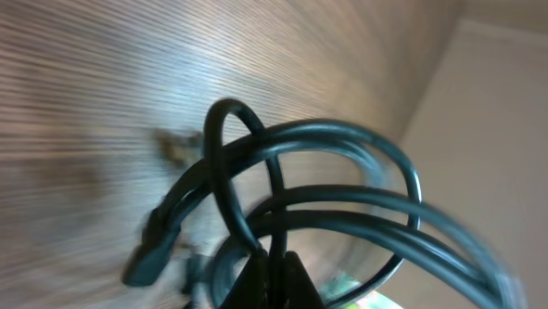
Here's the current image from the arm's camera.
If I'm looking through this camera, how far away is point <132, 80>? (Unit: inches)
~5.6 in
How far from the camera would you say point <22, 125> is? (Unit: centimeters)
~11.4 cm
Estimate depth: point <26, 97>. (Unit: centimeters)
~11.1 cm
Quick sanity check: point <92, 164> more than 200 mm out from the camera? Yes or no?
No
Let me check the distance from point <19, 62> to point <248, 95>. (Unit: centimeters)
~12.9 cm
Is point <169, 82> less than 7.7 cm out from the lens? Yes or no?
No
